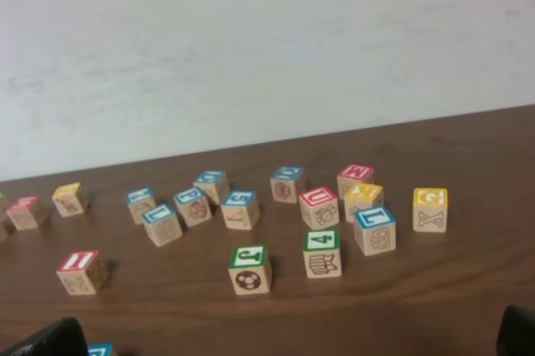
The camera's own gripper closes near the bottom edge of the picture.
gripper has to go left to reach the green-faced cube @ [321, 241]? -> nope
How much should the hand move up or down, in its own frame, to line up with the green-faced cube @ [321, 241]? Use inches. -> down 4.1 in
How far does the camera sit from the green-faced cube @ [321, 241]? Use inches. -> 13.7 in
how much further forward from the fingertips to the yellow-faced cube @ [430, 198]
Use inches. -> 11.0 in
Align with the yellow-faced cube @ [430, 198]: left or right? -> right
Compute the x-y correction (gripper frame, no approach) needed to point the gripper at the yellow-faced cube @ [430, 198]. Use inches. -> right 5.4 in, down 3.3 in
